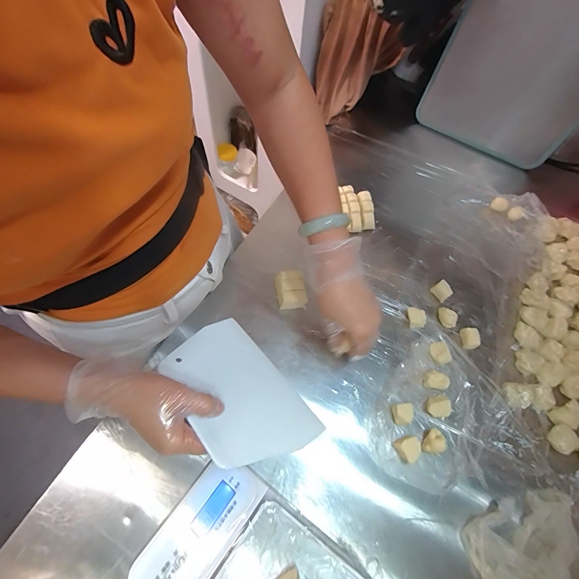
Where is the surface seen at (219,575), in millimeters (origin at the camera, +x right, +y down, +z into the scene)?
(-70, 289, 331)

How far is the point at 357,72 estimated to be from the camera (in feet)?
2.376

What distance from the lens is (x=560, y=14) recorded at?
1.814ft

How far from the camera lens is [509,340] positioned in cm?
52.9

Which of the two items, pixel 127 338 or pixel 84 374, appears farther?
pixel 127 338

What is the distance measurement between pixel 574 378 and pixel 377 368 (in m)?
0.295

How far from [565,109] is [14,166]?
86.8 centimetres

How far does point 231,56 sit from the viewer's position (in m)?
0.278

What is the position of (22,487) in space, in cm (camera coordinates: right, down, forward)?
(-92.3, 68.5, 113.3)

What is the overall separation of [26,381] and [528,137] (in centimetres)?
93.2

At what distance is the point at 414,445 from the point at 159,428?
0.313m

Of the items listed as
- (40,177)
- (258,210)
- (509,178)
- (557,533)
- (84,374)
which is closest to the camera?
(40,177)

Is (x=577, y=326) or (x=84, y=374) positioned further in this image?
(x=577, y=326)

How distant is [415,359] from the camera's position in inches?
18.10

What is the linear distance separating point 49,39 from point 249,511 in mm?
420

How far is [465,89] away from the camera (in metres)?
0.706

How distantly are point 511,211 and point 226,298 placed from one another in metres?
0.574

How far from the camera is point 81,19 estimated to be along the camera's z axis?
160mm

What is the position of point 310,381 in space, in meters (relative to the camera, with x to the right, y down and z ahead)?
(0.030, 0.130, 0.467)

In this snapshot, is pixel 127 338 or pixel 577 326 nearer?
pixel 127 338

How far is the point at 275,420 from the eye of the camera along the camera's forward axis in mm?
363

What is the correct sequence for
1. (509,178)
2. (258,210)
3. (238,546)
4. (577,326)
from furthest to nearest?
(258,210) > (509,178) > (577,326) > (238,546)

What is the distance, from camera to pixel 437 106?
0.744 m
